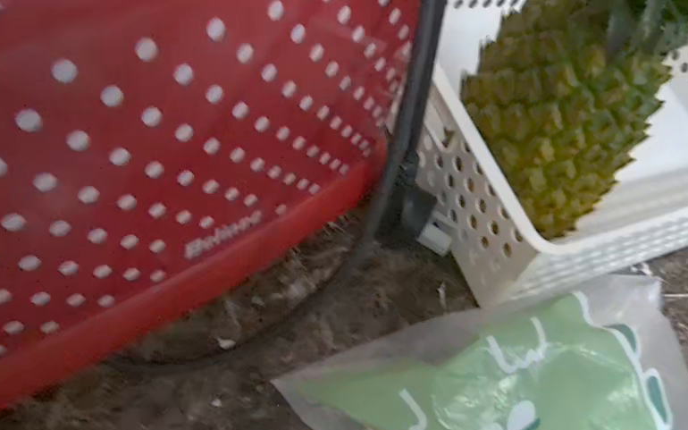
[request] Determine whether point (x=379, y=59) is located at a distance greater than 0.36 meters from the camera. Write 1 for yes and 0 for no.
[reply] 0
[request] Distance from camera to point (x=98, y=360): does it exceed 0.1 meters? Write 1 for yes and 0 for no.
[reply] 1
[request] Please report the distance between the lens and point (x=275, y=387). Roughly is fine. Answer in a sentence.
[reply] It's about 0.31 meters away.
